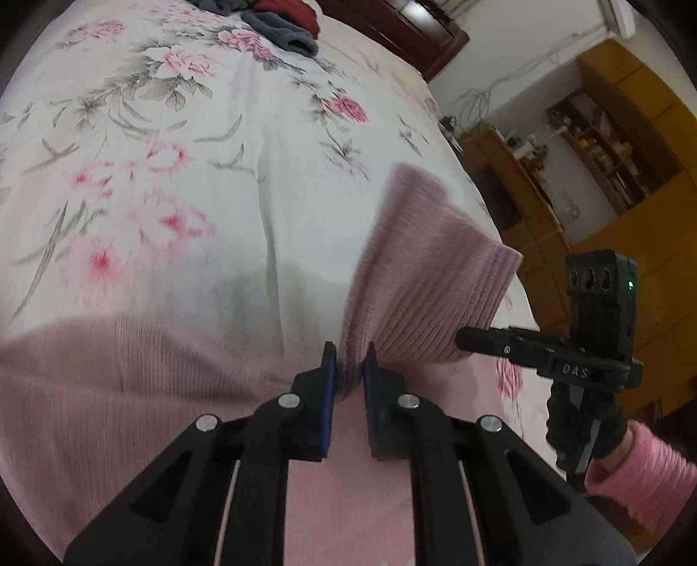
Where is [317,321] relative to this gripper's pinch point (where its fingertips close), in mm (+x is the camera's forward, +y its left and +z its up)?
(85, 26, 6)

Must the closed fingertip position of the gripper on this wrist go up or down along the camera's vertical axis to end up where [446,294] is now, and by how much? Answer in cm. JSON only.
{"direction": "up", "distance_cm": 2.9}

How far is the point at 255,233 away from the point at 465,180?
838 mm

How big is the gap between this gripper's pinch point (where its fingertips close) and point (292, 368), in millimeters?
66

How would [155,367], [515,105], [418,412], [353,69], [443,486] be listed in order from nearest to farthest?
[443,486] → [418,412] → [155,367] → [353,69] → [515,105]

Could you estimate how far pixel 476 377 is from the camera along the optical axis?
0.306 meters

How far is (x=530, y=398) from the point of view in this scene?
41.9 centimetres

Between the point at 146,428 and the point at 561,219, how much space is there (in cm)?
251.5

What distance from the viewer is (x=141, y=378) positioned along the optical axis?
0.111 meters

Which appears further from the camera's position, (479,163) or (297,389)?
(479,163)

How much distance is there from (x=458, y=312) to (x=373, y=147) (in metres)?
0.358

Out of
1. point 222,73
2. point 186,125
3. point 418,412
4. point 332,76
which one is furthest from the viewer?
point 332,76

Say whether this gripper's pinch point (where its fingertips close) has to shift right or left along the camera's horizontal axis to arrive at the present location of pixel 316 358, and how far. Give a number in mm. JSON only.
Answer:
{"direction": "left", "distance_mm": 26}

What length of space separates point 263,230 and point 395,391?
0.182 m

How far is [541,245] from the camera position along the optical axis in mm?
1381

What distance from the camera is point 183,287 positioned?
154 mm

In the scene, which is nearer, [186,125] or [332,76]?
[186,125]

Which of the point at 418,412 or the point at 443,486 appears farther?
the point at 418,412

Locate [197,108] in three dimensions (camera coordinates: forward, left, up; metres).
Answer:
(0.214, 0.171, 0.199)

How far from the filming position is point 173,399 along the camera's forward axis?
4.70 inches

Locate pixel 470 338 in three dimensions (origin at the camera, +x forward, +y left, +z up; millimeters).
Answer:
(182, -89, -39)

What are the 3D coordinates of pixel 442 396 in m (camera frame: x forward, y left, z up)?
(0.250, -0.096, -0.115)

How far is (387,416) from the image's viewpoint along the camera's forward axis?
7.3cm

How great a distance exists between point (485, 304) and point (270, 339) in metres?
0.163

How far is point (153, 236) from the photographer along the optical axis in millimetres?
149

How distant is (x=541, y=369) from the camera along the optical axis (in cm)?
13.9

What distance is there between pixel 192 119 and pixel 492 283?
324 millimetres
